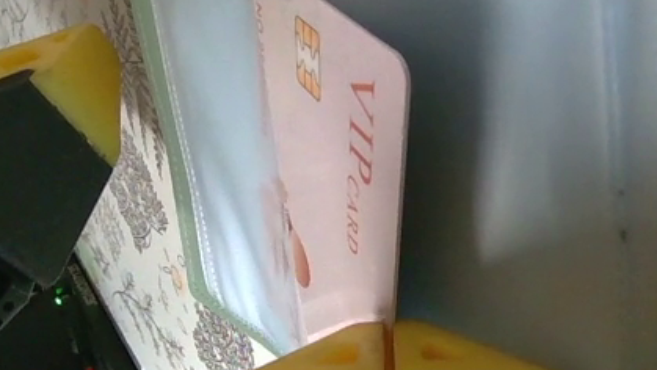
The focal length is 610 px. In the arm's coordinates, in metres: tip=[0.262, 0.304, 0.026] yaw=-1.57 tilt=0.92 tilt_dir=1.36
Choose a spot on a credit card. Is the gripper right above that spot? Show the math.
Credit card: pixel (330, 165)
Going straight down, the gripper lands at: (427, 330)
Error right in the image ≈ -0.015 m
Error up in the image ≈ 0.025 m
Image right, in the arm's axes = (cos(yaw), sin(yaw)) = (cos(-1.57), sin(-1.57)) = (0.001, -1.000)
Image up, in the arm's axes = (-sin(yaw), cos(yaw)) = (1.000, 0.001)
Move = error right * image right + error up * image up = -0.015 * (0.001, -1.000) + 0.025 * (1.000, 0.001) = (0.025, 0.015) m
Goal = tip + move = (0.262, 0.304) + (0.025, 0.015) = (0.287, 0.319) m
Length of the move = sqrt(0.025^2 + 0.015^2) = 0.029 m
Lined up (within 0.02 m)? 0.029 >= 0.02, so no
